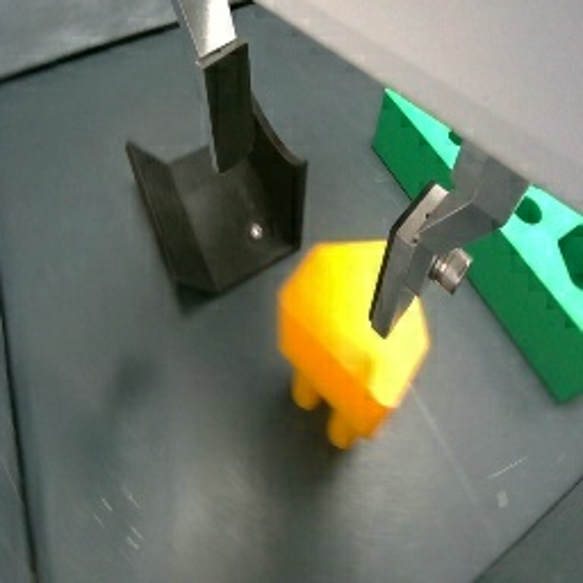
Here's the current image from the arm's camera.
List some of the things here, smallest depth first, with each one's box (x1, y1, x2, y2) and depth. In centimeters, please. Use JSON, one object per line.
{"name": "yellow plastic block", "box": [278, 241, 430, 449], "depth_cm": 15.8}
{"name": "green block with holes", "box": [373, 89, 583, 401], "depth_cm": 24.3}
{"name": "black plastic holder", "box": [128, 102, 307, 294], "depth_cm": 30.0}

